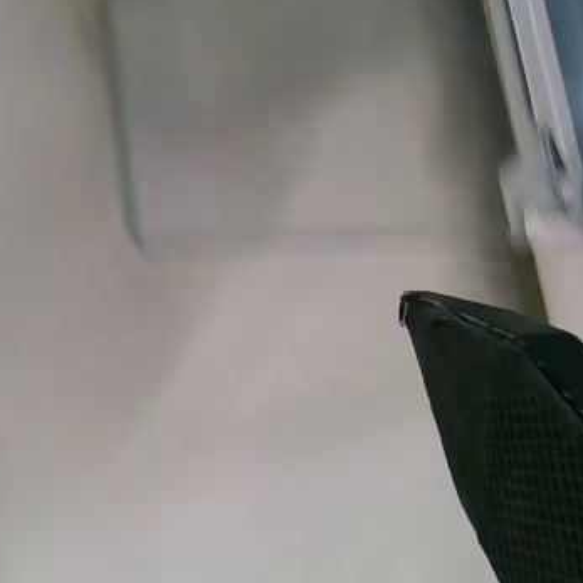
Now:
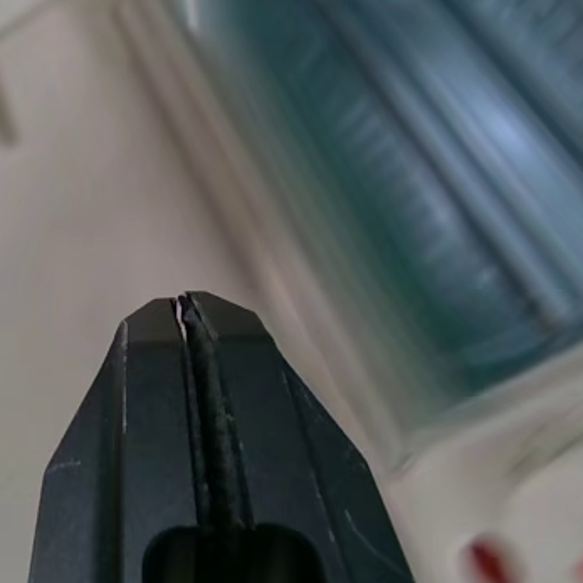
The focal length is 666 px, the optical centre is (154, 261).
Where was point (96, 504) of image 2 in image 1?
on the gripper
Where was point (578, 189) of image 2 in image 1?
out of view
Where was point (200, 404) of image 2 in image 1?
on the gripper
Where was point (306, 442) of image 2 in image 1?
on the gripper
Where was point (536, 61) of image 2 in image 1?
out of view
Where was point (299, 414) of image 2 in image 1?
on the gripper
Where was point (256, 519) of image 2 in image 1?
on the gripper
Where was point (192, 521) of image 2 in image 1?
on the gripper
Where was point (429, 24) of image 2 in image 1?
out of view
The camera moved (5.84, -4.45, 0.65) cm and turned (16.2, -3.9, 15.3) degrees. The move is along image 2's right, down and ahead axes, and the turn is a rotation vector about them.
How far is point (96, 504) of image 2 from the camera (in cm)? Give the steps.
Same point in image 1: it moves with the camera, so can't triangulate
Depth ≈ 6.0 cm
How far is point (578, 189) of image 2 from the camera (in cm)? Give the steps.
Same point in image 1: out of view, so can't triangulate
Depth ≈ 32.2 cm
